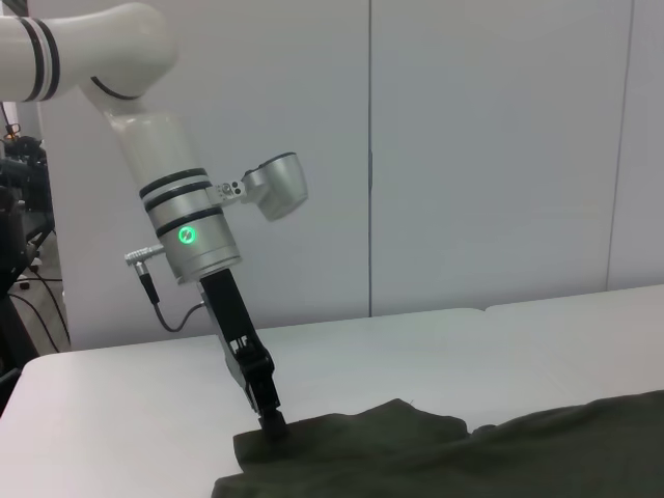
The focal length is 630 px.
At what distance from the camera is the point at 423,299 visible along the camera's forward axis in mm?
916

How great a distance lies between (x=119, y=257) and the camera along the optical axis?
0.81 m

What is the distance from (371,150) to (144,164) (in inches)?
15.76

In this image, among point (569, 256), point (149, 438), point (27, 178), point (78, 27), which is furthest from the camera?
point (27, 178)

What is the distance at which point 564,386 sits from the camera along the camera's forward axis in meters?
0.66

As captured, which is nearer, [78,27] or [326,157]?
[78,27]

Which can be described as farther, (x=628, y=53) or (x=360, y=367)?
(x=628, y=53)

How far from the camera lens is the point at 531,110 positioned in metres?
0.89

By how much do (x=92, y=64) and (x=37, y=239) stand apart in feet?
4.95

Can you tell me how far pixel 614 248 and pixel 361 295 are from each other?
0.41 metres

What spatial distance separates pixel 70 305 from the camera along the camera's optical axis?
81.3 cm

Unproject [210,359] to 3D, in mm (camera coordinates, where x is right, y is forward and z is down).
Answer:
(-152, 747, 128)

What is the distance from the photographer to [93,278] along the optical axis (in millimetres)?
807

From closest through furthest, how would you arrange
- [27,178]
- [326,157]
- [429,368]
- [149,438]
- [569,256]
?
[149,438], [429,368], [326,157], [569,256], [27,178]

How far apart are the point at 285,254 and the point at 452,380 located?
0.29 metres

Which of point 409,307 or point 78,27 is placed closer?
point 78,27

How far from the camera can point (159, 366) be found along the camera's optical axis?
730mm

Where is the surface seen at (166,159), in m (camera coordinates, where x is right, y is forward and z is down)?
(-0.135, 0.497, -0.073)

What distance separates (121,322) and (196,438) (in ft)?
0.98

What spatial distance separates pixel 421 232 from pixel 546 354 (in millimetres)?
245

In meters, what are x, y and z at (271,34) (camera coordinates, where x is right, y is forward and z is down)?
(-0.081, 0.766, -0.263)

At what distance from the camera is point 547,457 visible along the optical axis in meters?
0.53

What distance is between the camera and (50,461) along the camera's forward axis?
55.1 centimetres
